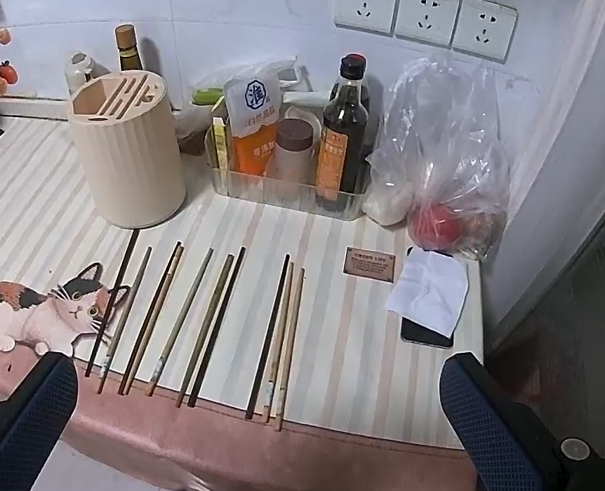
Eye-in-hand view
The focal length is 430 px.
Prompt: Which object has the greater depth, the point at (570,101) or the point at (272,134)?
Response: The point at (272,134).

Prompt: Depth estimate for the point at (358,144), please. In inches, please. Roughly is fine. Say it as you would aloud.
Response: Twenty-four inches.

Prompt: For this image, determine the depth of the point at (286,64). In inches, please. Roughly is fine. Say it as you would aloud.
Response: Twenty-six inches.

Prompt: How much distance separates the camera from the point at (600,334) in inches? Roughly is fine. Say it as you would aloud.
Response: Twenty inches.

